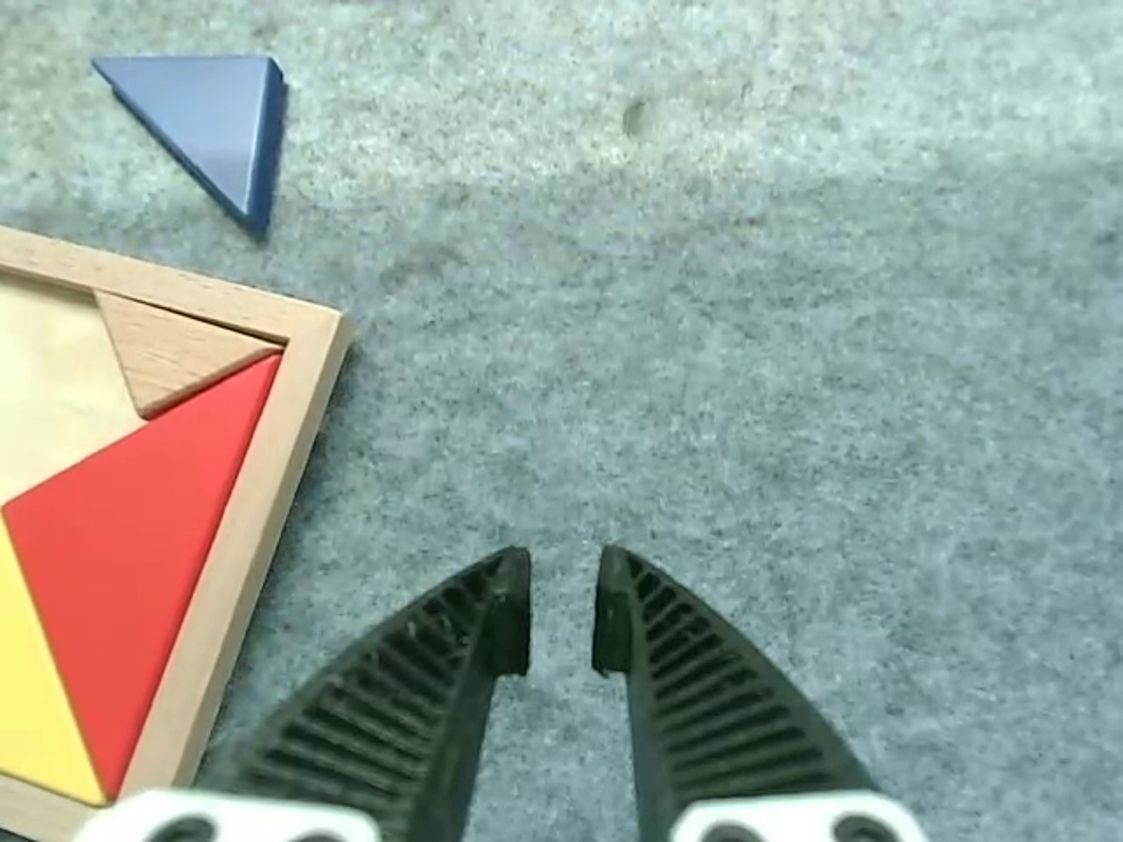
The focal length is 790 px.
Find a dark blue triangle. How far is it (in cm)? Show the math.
Location: (213, 109)
Opposite edges: (173, 153), (271, 58)
Size in pixels = √((271 − 173)² + (153 − 58)²) = 136 px
True size ≈ 3.4 cm
Distance from the camera = focal length × true size ÷ size in pixels = 790 × 3.4 ÷ 136 = 19.8 cm
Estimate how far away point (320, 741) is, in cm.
8.5
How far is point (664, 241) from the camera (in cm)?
19.3
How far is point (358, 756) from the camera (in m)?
0.08
